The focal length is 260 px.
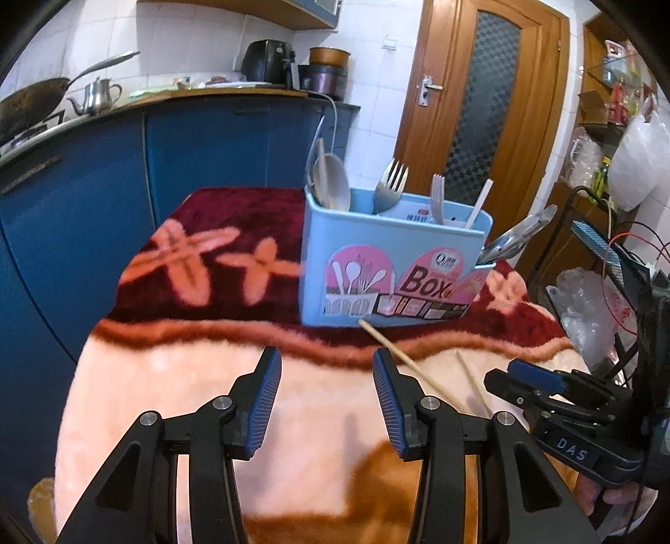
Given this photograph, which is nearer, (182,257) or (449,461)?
(449,461)

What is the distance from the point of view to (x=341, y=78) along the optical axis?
1.037 m

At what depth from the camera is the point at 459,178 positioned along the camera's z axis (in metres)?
1.198

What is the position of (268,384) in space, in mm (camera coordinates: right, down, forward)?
(-24, 39, 94)

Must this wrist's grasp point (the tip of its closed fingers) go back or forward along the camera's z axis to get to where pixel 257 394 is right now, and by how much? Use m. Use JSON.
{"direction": "back", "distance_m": 0.048}

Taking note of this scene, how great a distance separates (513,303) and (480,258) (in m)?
0.125

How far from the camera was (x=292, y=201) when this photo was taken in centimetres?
41.6

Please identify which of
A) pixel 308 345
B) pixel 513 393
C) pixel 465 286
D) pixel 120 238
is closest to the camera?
pixel 513 393

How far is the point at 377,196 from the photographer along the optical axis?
0.704 ft

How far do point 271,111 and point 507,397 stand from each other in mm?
943

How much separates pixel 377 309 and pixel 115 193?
0.579 metres

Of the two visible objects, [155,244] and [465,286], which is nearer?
[465,286]

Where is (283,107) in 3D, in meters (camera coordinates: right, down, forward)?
(-0.165, -0.639, 0.754)

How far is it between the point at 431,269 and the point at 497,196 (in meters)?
1.369

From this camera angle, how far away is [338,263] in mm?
185

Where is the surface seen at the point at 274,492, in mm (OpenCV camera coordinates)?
(-33, 123, 115)

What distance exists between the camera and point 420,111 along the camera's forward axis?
1.045 m

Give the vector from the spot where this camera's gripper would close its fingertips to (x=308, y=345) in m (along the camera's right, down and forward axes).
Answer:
(-0.016, 0.013, 0.074)

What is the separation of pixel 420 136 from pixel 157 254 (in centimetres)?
133.3

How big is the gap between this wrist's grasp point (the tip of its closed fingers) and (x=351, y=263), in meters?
0.077

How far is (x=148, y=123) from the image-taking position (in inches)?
14.89

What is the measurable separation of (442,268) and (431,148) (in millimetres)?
1268

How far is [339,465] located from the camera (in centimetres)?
13.5

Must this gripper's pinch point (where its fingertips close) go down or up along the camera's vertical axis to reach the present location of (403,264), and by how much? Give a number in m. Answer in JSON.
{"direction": "up", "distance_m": 0.051}

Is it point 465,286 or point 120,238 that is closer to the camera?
point 465,286

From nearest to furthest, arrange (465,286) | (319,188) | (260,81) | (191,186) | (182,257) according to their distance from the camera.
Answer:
(319,188) < (465,286) < (182,257) < (191,186) < (260,81)

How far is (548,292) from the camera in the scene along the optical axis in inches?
17.50
